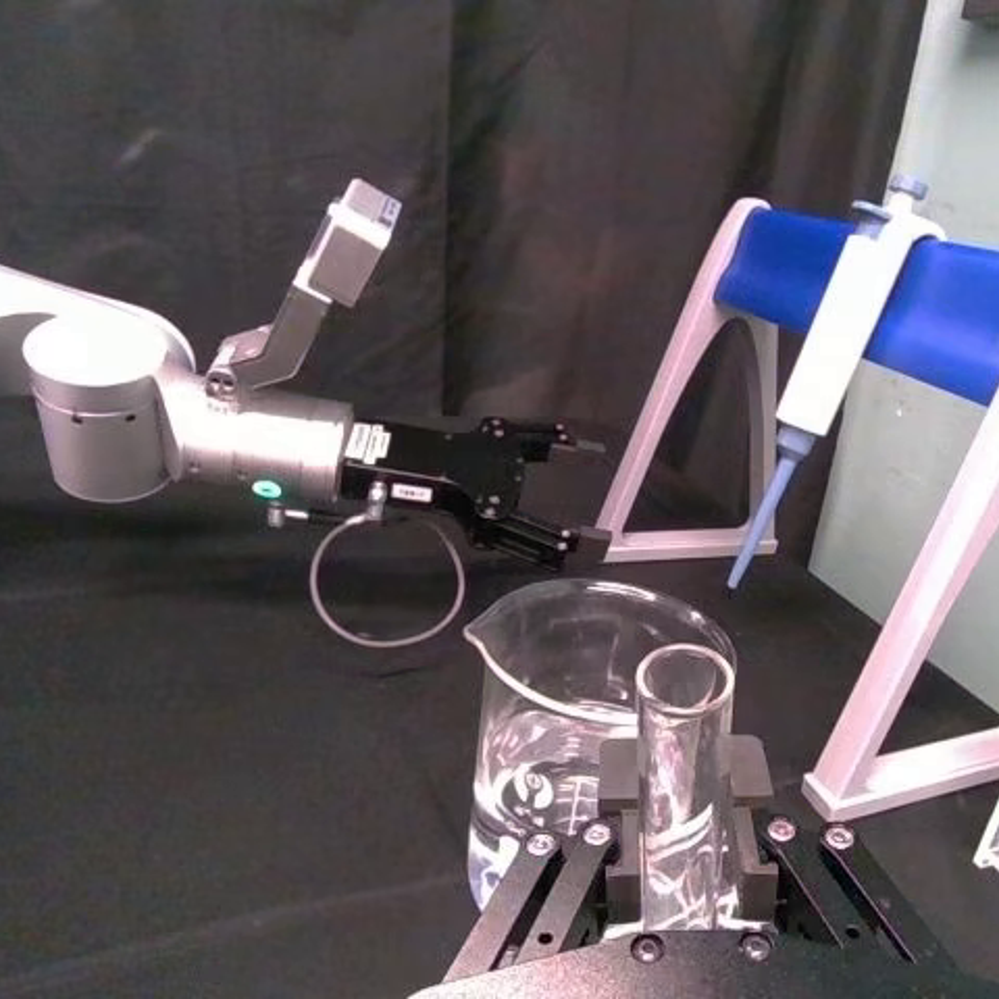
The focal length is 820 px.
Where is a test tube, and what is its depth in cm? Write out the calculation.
Position in the image: (683, 681)
Edges: (639, 786), (729, 786)
Size in pixels = 729 - 639 = 90 px
Physical size ≈ 1.5 cm
Distance from the camera = focal length * physical size / size in pixels = 820 * 1.5 / 90 = 13.7 cm
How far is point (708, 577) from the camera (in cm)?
64.0
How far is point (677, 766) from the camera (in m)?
0.135
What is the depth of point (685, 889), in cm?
13.7
